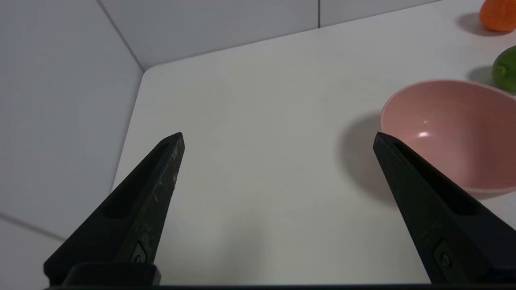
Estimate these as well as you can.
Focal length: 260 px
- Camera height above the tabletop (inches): 12
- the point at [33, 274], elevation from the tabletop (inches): 3
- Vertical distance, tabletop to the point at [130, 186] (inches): 9
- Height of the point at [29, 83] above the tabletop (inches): 7
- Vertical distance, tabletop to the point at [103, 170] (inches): 1
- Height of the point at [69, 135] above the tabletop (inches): 4
